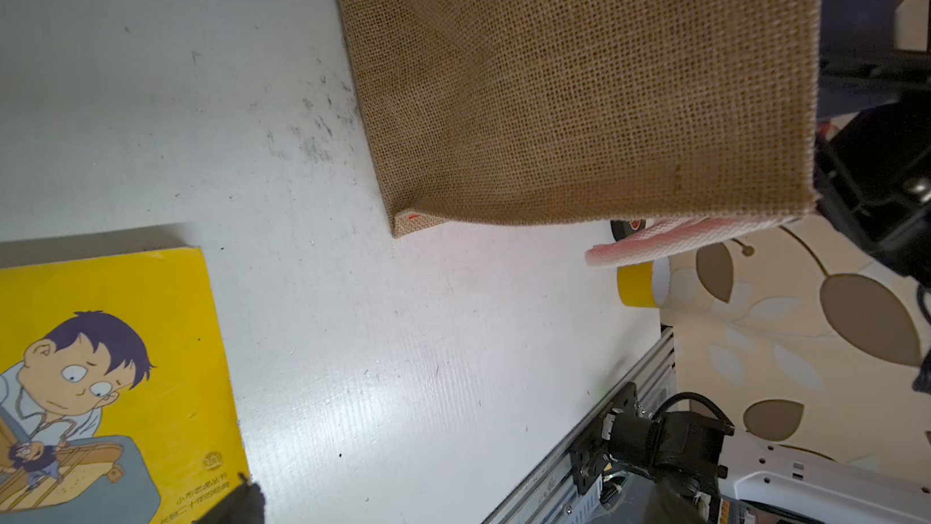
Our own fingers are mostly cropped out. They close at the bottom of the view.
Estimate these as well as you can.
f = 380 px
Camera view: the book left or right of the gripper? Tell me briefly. Looks like left.
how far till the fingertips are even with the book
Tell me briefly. Still 0.058m.
